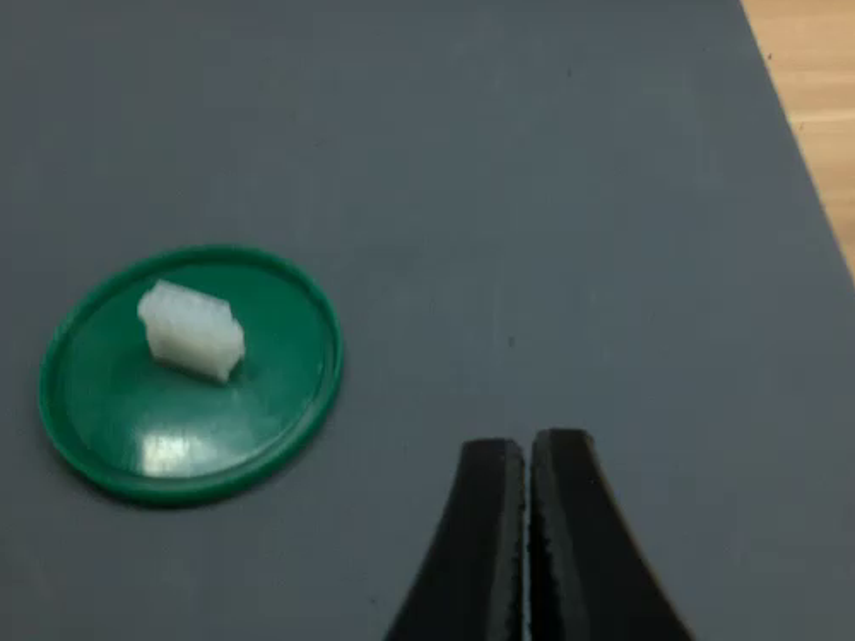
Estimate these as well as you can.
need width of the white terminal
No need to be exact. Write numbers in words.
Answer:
two centimetres
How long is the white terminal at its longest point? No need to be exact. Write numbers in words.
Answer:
three centimetres
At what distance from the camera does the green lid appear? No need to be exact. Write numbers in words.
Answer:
twenty-nine centimetres
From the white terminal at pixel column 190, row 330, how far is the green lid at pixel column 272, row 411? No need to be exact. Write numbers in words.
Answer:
three centimetres
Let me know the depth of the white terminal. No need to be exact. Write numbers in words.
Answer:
twenty-nine centimetres
